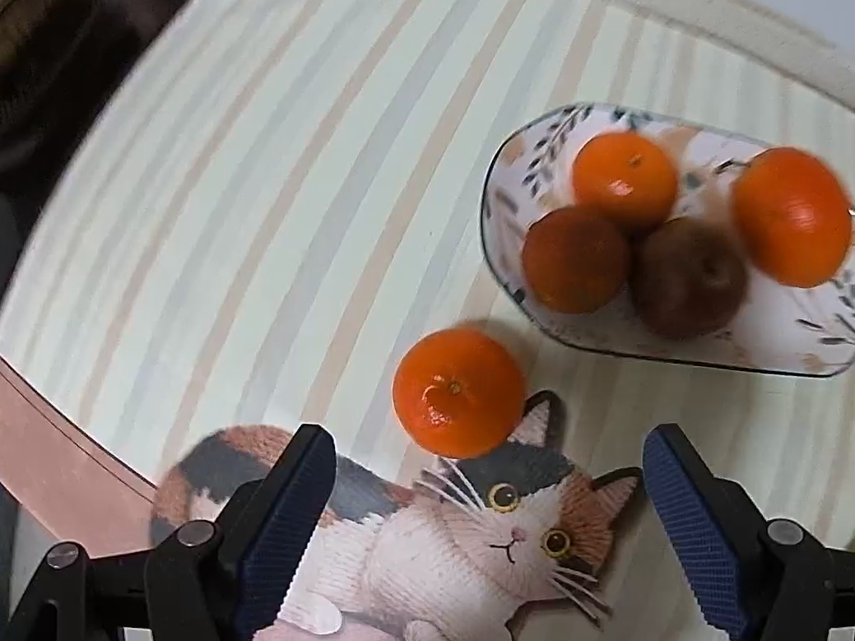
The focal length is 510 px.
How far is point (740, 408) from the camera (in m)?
0.28
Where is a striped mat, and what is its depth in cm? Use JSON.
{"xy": [286, 164], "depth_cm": 31.4}
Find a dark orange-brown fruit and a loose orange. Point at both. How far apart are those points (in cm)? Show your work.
Dark orange-brown fruit: at (574, 259), depth ≈ 23.7 cm
Loose orange: at (459, 391), depth ≈ 22.7 cm
Gap across the image ≈ 8.1 cm
Depth gap = 23.7 − 22.7 = 1.0 cm
Straight-line distance = √(gap across the image² + depth gap²) = √(8.1² + 1.0²) = 8.2 cm
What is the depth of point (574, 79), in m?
0.34
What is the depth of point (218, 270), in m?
0.29
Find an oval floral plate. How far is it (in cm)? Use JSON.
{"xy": [846, 313], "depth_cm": 28.0}
